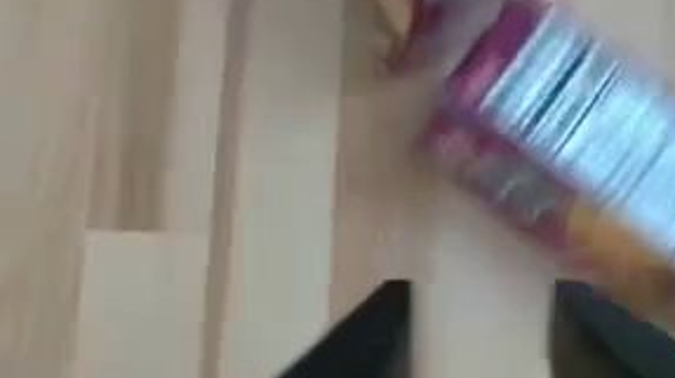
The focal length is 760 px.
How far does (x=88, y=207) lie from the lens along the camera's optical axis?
271 mm

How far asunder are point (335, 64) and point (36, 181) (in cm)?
11.2

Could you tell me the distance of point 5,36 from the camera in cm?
28.1

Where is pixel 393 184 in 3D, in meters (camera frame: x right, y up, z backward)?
(0.021, 0.002, -0.278)

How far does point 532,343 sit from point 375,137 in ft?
0.309

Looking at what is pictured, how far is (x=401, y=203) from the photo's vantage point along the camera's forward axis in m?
0.277

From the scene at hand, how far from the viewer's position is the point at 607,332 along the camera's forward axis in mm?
85

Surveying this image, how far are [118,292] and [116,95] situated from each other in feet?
0.229

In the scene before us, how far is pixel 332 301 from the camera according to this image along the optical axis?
26.9 centimetres

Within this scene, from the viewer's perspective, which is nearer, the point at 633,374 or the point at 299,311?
the point at 633,374

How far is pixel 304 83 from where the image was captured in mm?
284

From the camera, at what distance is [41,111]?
10.87 inches

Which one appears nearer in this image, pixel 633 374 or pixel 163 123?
pixel 633 374

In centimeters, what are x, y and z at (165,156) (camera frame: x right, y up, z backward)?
(-6.0, 1.2, -27.6)

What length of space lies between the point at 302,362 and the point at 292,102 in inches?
8.29

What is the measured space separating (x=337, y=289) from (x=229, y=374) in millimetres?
46

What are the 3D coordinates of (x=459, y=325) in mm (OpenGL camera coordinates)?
(44, -49, -269)

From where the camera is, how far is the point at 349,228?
0.899 feet

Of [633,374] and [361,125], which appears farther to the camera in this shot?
[361,125]

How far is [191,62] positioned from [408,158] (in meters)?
0.086

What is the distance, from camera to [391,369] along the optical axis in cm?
7.7
